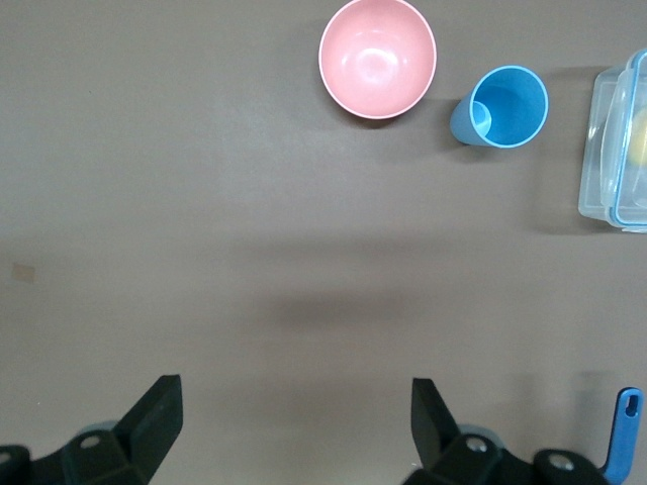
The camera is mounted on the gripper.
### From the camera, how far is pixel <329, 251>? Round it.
53 cm or so.

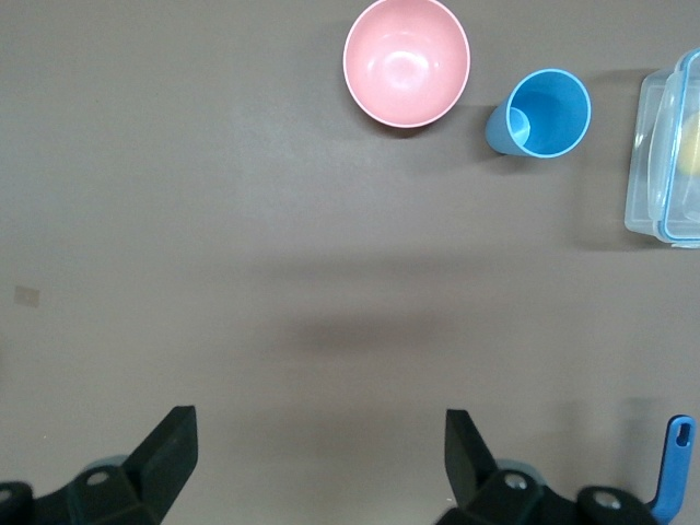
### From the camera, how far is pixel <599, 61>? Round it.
50 cm or so.

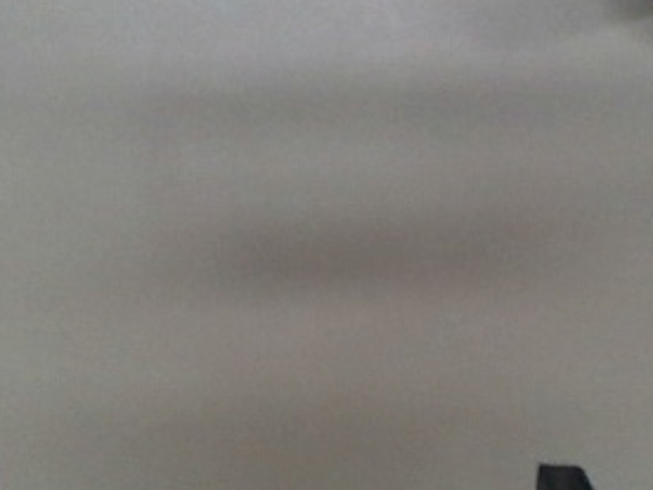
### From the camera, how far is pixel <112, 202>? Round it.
55 cm or so.

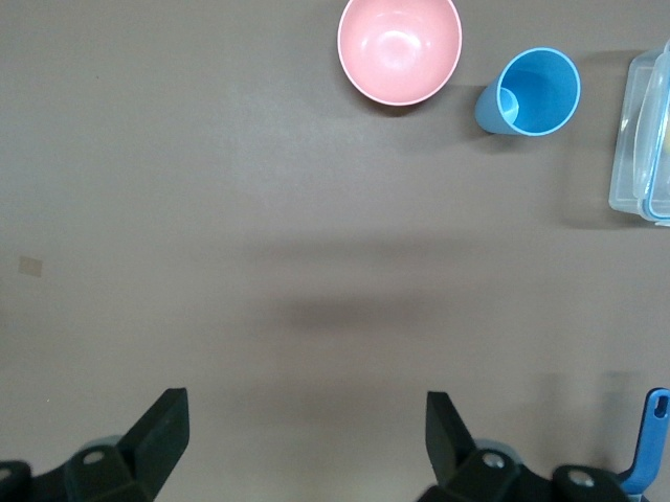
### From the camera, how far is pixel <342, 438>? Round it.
58 cm or so.

